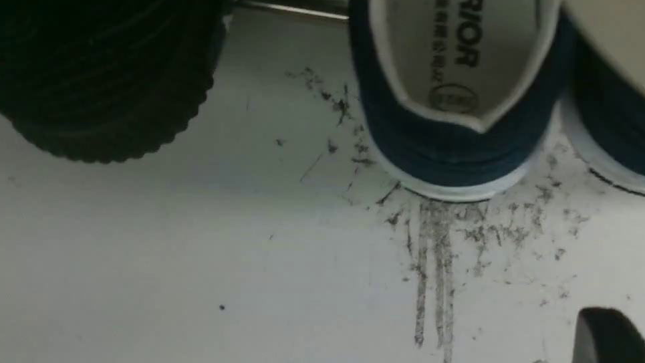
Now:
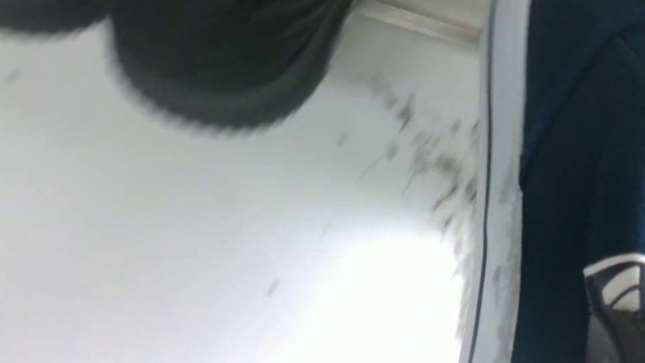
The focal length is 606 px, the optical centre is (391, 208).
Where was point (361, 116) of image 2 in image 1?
[298, 114]
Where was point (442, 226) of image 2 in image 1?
[392, 220]
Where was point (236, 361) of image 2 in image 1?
out of view
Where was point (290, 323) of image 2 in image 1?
[247, 335]
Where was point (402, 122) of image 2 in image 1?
[341, 114]
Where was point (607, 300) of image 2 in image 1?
moved
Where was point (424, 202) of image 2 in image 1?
[371, 197]
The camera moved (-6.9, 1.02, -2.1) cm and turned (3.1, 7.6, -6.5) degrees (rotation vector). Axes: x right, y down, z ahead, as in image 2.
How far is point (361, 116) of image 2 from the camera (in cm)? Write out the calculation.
Match in image 1: (298, 114)
Lens distortion: small
With the camera's turn undone = (298, 114) rotated by (-3.1, -7.6, 6.5) degrees = (224, 130)
Shift in x = 224 - 361 = -137 px
Pixels from centre = 224 - 391 = -167 px
Depth = (focal length × move right - pixels from centre × move ahead) / shift = (606 × (-6.9) - (-167) × (-2.1)) / (-137) = (-4181.4 - 350.7) / (-137) = -4532.1 / (-137) = 33.1 cm
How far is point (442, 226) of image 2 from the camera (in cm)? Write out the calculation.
Match in image 1: (392, 220)
Lens distortion: small
With the camera's turn undone = (392, 220) rotated by (-3.1, -7.6, 6.5) degrees = (308, 249)
Shift in x = 308 - 442 = -134 px
Pixels from centre = 308 - 391 = -83 px
Depth = (focal length × move right - pixels from centre × move ahead) / shift = (606 × (-6.9) - (-83) × (-2.1)) / (-134) = (-4181.4 - 174.3) / (-134) = -4355.7 / (-134) = 32.5 cm
